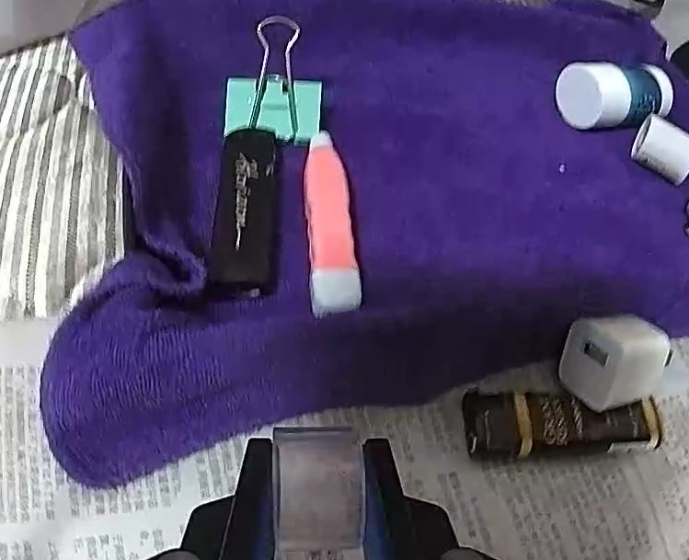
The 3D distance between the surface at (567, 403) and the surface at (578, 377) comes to 1.0 cm.
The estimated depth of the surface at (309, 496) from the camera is 10.8 cm.
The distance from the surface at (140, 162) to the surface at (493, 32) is 23.2 cm.
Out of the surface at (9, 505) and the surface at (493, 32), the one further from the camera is the surface at (493, 32).
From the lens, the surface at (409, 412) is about 18.0 cm away.
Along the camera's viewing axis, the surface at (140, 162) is 18.3 cm out.
